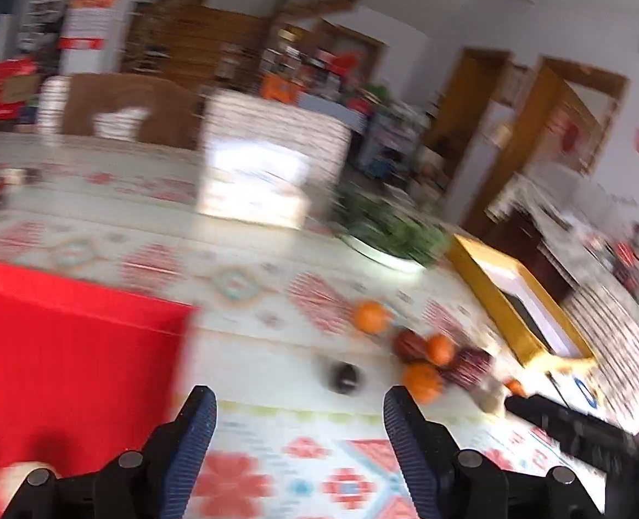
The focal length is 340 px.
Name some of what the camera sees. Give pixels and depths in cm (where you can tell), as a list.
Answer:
- yellow box [515,311]
- patterned cloth [303,482]: 19.0 cm
- flat red tray [27,350]: 17.9 cm

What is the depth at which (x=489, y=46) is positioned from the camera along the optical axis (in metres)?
2.820

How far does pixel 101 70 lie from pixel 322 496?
2804 millimetres

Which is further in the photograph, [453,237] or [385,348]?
[453,237]

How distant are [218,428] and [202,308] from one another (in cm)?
12.4

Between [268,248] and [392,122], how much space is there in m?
3.869

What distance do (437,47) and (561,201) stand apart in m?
3.670

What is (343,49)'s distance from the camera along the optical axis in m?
4.124

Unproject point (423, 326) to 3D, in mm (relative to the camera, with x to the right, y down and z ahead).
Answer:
(131, 81, 403)

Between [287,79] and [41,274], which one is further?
[287,79]

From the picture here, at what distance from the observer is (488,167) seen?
2.718 metres

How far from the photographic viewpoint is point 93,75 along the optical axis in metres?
0.672

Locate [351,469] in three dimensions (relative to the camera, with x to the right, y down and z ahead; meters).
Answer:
(0.025, 0.150, 0.210)

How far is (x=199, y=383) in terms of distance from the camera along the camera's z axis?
0.749 ft

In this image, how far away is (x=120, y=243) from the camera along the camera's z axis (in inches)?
13.00

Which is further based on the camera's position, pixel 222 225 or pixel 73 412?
pixel 222 225

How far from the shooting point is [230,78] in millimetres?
3032

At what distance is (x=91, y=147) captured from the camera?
21.25 inches
